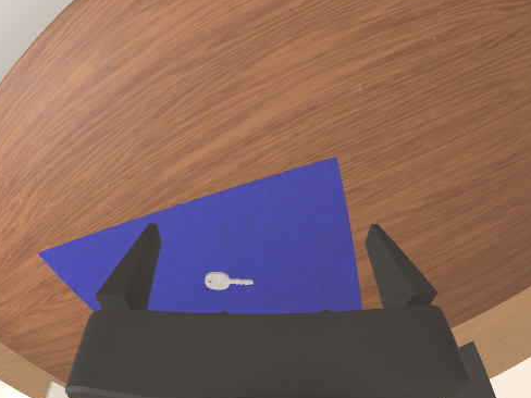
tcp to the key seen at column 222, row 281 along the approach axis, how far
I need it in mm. Still 104 mm.
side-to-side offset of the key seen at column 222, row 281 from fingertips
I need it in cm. That's 4 cm to the left.
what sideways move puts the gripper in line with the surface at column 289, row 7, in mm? Roughly 19 mm to the right for the surface at column 289, row 7.
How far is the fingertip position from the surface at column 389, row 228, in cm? About 19 cm.
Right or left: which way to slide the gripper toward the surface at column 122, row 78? That's left.
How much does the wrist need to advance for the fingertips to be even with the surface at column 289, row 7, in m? 0.11 m.
